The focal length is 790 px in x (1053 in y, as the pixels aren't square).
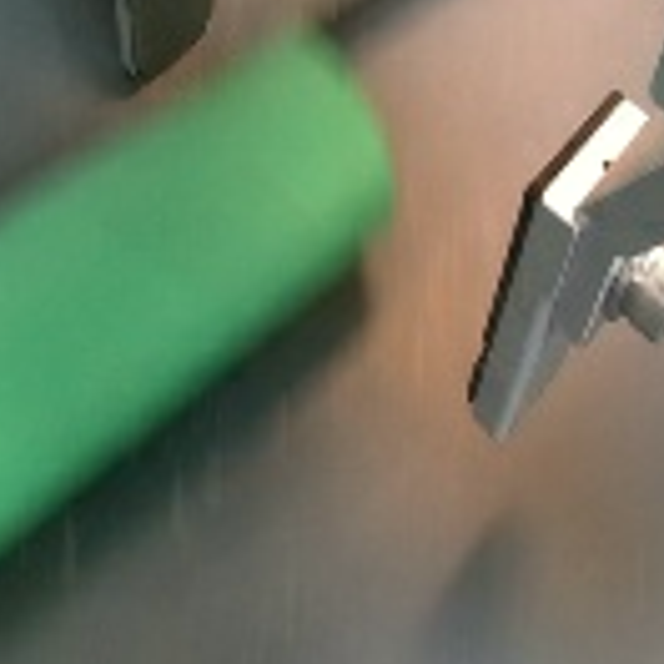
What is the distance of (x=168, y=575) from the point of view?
0.137 m

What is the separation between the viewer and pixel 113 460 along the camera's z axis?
14.7 cm

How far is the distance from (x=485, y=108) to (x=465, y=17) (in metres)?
0.028

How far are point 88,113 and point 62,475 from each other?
0.065m

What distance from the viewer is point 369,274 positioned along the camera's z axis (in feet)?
0.567

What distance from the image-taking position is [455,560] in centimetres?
14.3

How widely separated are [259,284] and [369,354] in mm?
30

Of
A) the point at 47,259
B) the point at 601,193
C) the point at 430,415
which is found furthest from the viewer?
the point at 430,415

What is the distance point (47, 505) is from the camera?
133mm

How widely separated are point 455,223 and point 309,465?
0.058m

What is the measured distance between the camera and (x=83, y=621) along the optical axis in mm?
132

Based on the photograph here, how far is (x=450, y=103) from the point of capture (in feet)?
0.656

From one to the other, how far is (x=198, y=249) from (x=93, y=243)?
18 millimetres

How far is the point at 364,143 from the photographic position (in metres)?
0.155

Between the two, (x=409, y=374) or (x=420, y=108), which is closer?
(x=409, y=374)

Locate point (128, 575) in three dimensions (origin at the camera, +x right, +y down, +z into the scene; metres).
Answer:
(-0.036, 0.032, 0.137)

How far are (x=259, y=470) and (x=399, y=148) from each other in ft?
0.244

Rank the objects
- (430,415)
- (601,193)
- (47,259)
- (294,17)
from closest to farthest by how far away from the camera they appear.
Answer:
(601,193), (47,259), (430,415), (294,17)

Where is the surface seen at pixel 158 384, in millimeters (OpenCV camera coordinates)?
(-30, 7, 136)

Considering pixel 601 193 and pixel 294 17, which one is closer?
pixel 601 193

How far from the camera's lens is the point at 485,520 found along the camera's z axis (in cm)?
14.7

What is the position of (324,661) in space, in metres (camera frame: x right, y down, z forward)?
(-0.001, 0.042, 0.133)

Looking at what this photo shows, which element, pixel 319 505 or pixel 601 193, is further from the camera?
pixel 319 505
